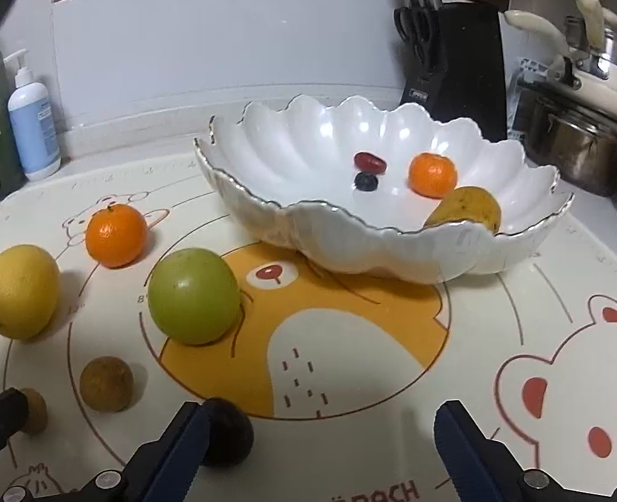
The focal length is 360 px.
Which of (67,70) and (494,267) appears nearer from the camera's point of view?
(494,267)

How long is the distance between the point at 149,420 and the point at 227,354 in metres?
0.053

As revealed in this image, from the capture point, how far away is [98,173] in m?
0.383

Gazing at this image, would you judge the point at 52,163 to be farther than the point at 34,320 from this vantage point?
Yes

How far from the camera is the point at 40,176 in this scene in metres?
0.387

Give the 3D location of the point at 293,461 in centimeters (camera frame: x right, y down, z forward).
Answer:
(-0.7, 8.5, 12.9)

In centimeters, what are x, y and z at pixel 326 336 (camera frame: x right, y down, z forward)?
(0.9, 4.5, 18.8)

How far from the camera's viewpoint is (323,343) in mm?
183

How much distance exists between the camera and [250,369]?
0.168m

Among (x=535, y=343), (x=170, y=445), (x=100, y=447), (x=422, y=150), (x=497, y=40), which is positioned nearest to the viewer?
(x=170, y=445)

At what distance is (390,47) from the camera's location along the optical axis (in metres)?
0.492

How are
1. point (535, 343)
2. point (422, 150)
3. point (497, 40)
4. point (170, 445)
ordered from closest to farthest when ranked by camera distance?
point (170, 445) < point (535, 343) < point (422, 150) < point (497, 40)

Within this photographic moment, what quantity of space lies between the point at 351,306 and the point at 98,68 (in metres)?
0.476

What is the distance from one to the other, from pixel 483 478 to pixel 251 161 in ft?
0.959

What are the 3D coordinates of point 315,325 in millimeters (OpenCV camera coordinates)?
(4, 40, 194)

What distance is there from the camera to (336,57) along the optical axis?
1.599 ft

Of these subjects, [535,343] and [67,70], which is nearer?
[535,343]

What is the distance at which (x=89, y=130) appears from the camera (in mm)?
431

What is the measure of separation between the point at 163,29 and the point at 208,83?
109mm

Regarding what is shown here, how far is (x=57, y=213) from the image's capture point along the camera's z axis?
1.001ft

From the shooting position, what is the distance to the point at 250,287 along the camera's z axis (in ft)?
0.716

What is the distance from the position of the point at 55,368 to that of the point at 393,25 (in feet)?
1.910

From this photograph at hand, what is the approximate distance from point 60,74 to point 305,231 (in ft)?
1.573
